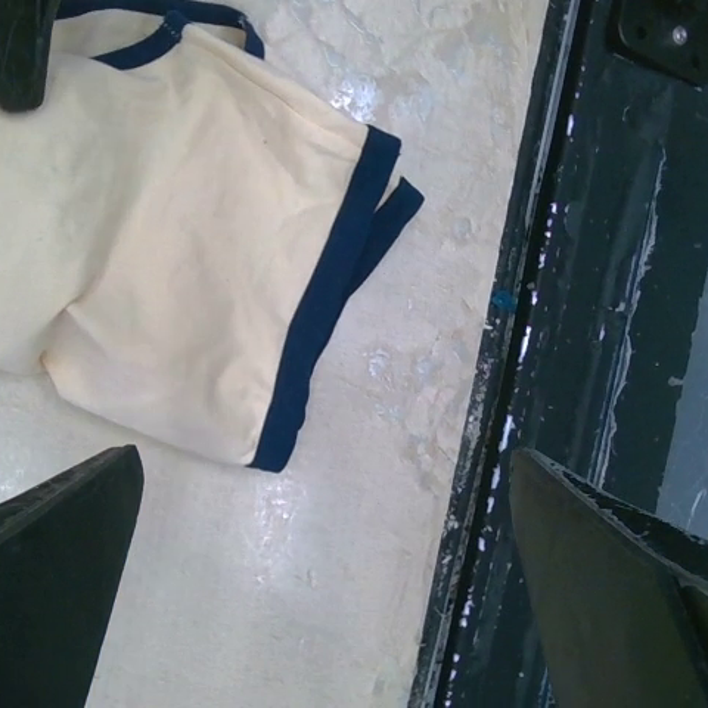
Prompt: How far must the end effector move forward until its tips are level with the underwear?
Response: Close to 0.102 m.

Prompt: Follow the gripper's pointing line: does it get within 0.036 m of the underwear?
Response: nope

